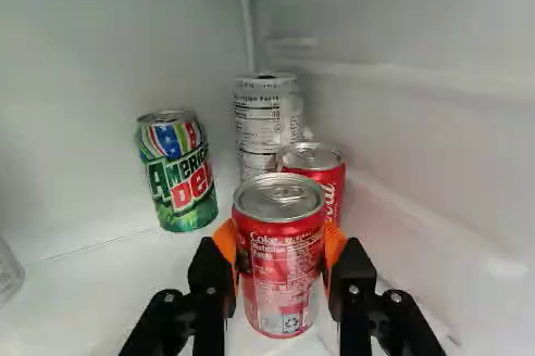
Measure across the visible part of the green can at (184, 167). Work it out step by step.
Physical size: about 5.9 cm
Endpoints: (148, 178), (209, 161)
Size in the image = sqrt((209 - 148)^2 + (178 - 161)^2) = 63 px
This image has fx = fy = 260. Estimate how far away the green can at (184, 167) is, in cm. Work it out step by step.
Depth = focal length * physical size / size in the image = 260 * 5.9 / 63 = 24.3 cm
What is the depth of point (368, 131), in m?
0.190
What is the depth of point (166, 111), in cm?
26.4
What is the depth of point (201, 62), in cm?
26.9
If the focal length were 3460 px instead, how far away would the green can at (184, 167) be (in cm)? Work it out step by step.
Depth = focal length * physical size / size in the image = 3460 * 5.9 / 63 = 324.0 cm
